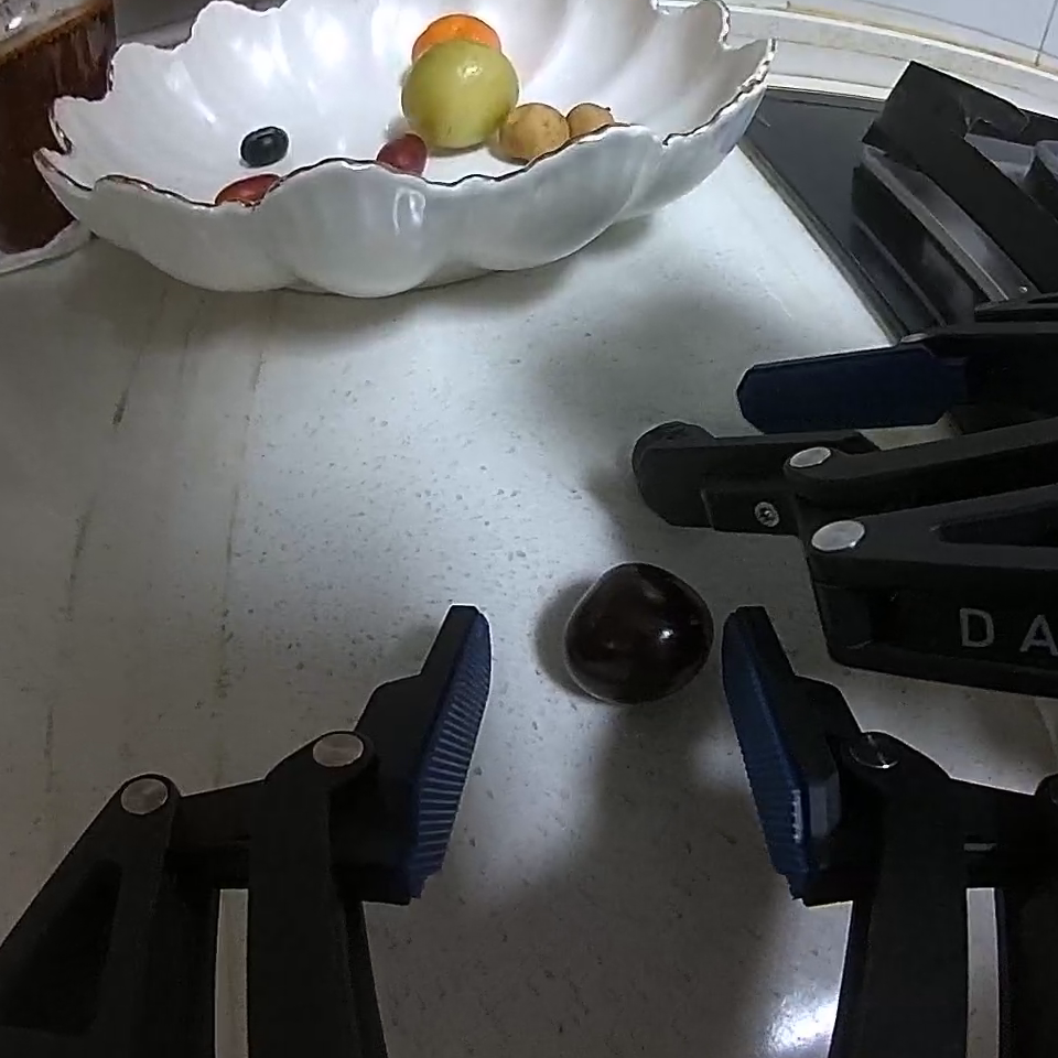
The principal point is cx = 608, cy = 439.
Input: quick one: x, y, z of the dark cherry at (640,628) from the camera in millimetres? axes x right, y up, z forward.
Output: (7, -33, 124)
